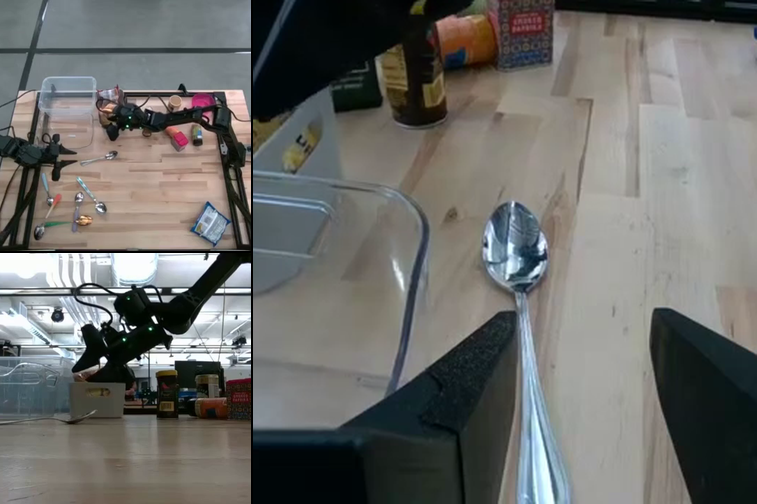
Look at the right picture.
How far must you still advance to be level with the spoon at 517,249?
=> The approach depth from the fingertips to the spoon at 517,249 is about 159 mm.
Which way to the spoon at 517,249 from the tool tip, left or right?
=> With respect to the fingers, the spoon at 517,249 is located on the left.
